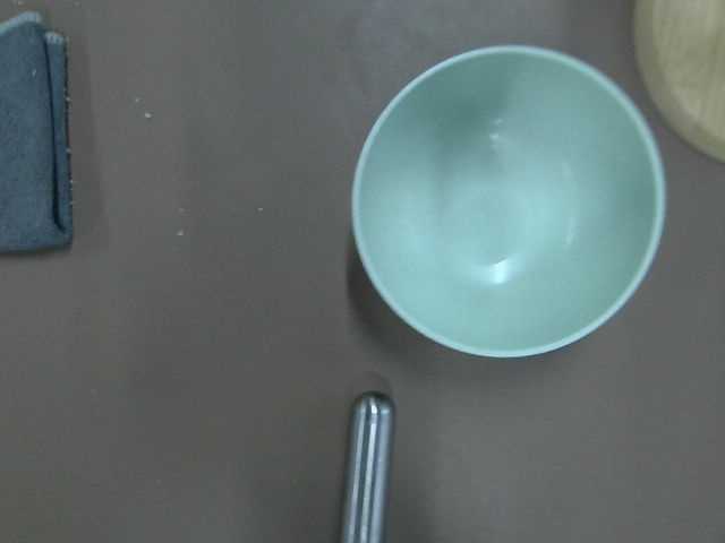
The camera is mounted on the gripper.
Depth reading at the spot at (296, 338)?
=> approximately 11.4 in
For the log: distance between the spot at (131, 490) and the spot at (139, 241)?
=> approximately 5.5 in
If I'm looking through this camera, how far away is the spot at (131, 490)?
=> approximately 11.6 in
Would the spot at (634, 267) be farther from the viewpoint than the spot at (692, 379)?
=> nope
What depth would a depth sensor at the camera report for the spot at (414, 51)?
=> approximately 11.2 in
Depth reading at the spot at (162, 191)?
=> approximately 11.5 in
